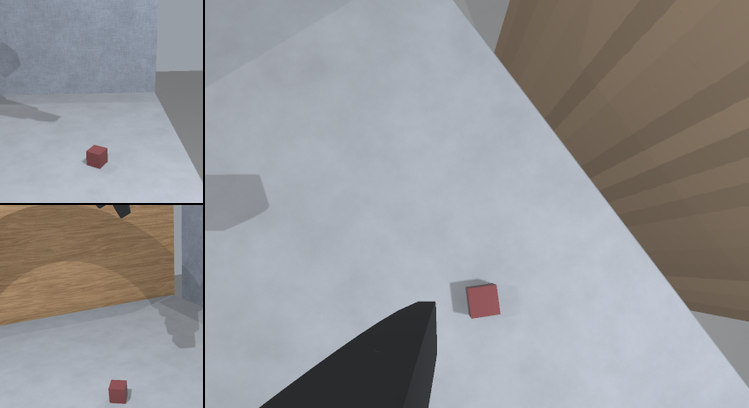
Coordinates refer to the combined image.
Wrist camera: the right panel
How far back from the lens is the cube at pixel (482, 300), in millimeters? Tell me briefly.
In camera coordinates, the cube at pixel (482, 300) has a depth of 410 millimeters.

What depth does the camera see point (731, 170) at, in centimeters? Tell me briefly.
In camera coordinates, point (731, 170) has a depth of 75.2 centimeters.

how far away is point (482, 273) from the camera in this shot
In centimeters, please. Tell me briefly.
From the lens, point (482, 273) is about 44.2 centimeters away.

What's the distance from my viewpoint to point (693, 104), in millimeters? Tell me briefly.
In this image, the depth of point (693, 104) is roughly 735 millimeters.

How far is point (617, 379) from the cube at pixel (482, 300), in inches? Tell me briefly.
The direct distance between point (617, 379) and the cube at pixel (482, 300) works out to 6.8 inches.

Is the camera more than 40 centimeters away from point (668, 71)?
yes

